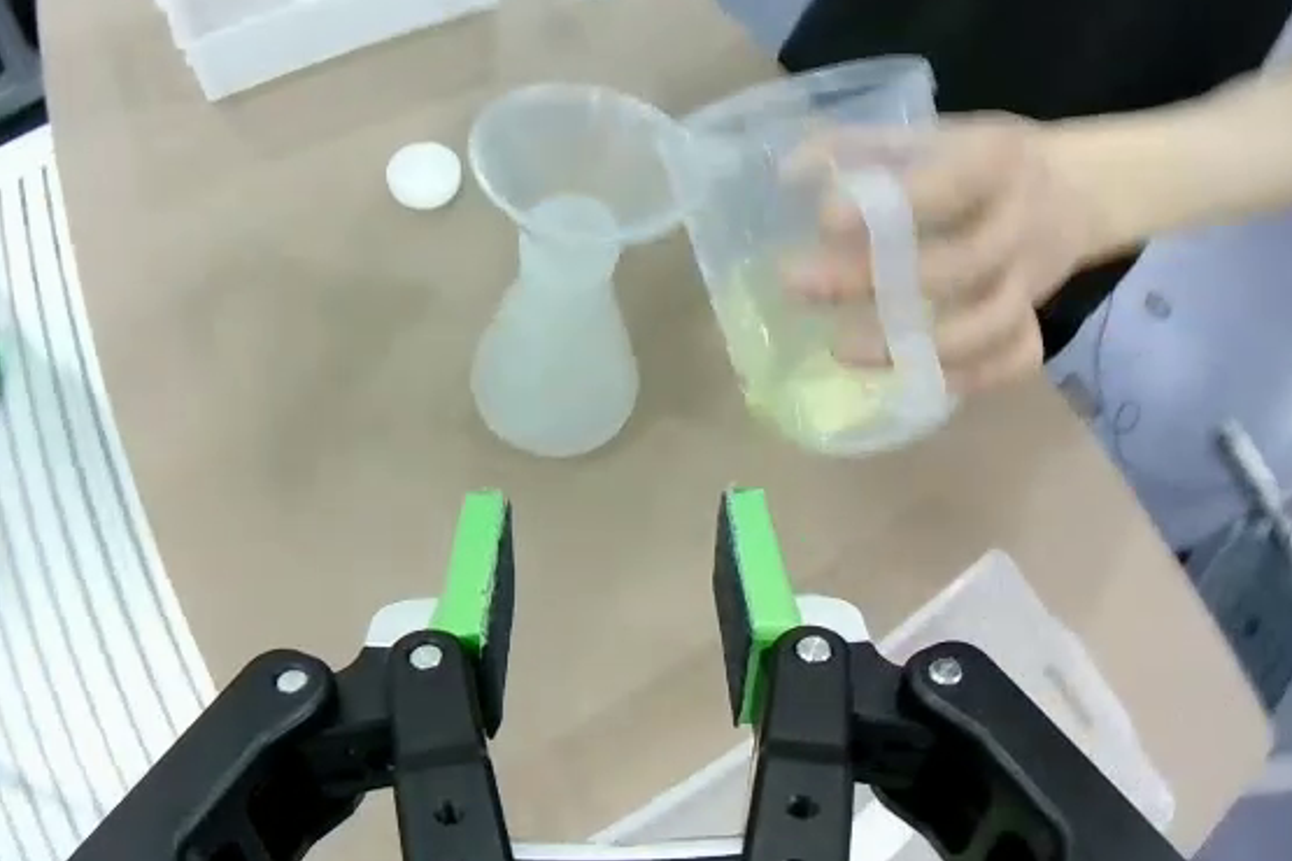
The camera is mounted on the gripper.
Quick one: is the small round white stopper disc at <424, 173> under 2 cm wide?
No
Depth of the small round white stopper disc at <424, 173> from the viewer?
Approx. 60.0 cm
